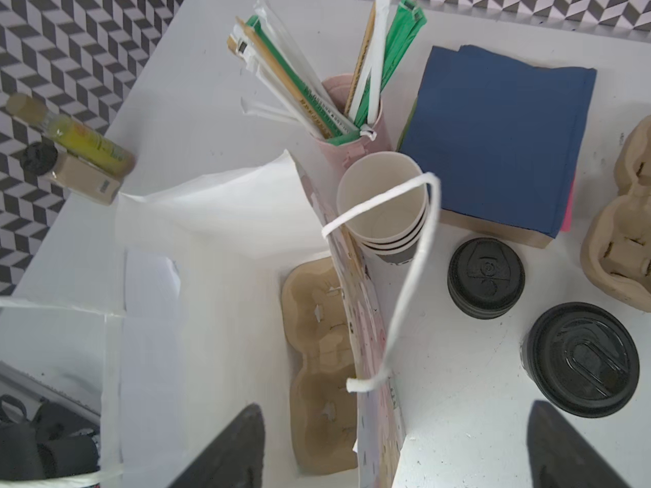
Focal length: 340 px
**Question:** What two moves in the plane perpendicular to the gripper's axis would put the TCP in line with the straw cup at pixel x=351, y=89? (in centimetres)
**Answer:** left by 2.3 cm and up by 3.8 cm

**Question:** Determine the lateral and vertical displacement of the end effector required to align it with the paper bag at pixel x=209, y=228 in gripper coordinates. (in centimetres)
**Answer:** left by 13.1 cm and down by 3.9 cm

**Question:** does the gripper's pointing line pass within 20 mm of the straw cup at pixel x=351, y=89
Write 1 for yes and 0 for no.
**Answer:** 0

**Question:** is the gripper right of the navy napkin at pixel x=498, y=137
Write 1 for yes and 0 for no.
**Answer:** 0

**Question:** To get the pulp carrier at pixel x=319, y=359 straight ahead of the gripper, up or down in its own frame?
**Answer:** down

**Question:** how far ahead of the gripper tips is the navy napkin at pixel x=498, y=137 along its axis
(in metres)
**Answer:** around 0.367 m

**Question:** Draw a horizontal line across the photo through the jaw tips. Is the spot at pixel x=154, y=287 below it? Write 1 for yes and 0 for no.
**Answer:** 0

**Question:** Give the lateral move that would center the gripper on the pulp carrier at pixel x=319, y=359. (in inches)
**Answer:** left by 2.3 in

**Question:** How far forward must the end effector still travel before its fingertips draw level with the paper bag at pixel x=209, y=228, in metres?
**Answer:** around 0.179 m

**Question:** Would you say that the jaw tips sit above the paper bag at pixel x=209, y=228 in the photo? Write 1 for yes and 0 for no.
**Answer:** 0

